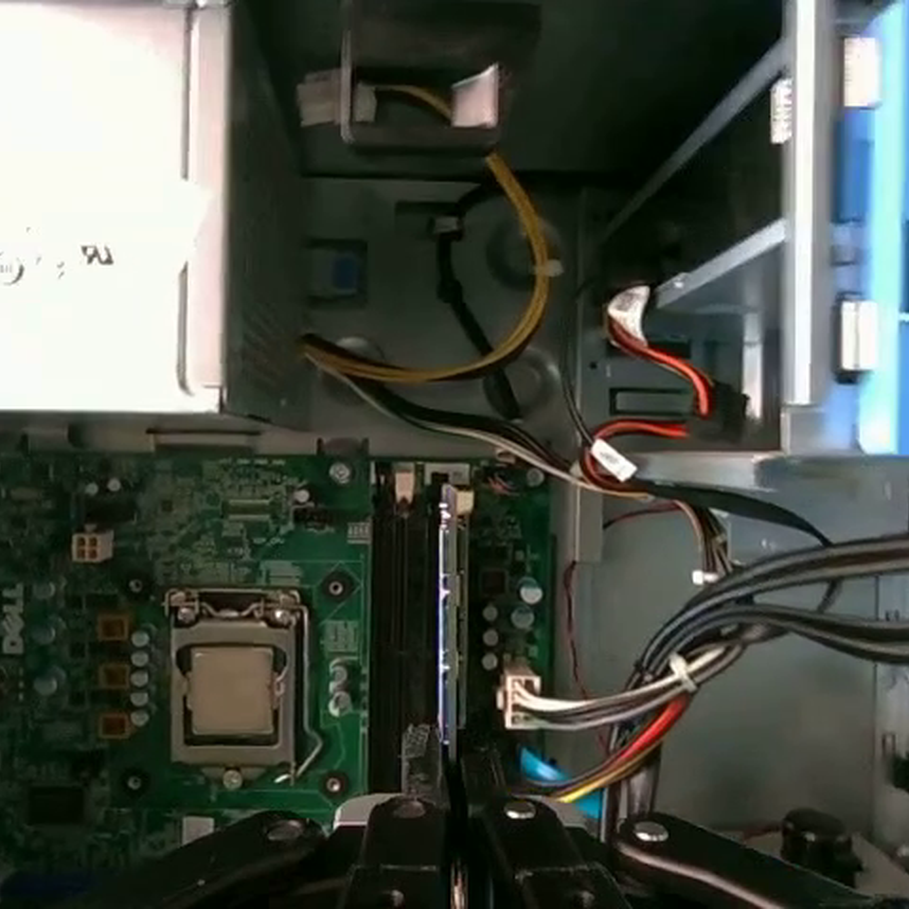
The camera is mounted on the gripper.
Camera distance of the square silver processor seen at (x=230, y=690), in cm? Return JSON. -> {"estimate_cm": 27.6}
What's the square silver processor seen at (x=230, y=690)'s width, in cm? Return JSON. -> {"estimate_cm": 3.1}
